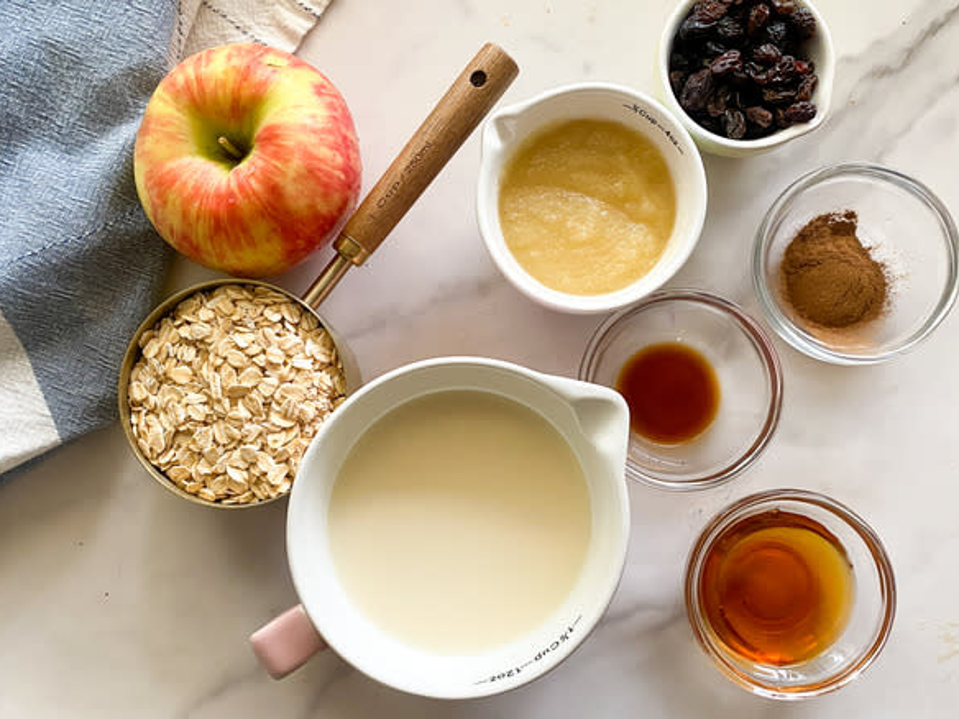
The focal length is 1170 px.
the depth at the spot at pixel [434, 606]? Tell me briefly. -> Close to 406 mm.
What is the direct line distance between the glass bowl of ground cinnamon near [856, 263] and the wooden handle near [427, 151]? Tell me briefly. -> Close to 163 mm.
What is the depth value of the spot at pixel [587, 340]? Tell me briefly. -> 449 mm from the camera.
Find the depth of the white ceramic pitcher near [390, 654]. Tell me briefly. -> Around 399 mm.
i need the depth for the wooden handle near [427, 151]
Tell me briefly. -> That's 405 mm.
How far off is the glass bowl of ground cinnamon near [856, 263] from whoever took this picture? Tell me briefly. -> About 432 mm from the camera.
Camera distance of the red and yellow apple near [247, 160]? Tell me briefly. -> Depth: 395 mm.
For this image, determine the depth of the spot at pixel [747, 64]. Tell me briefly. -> Close to 415 mm.
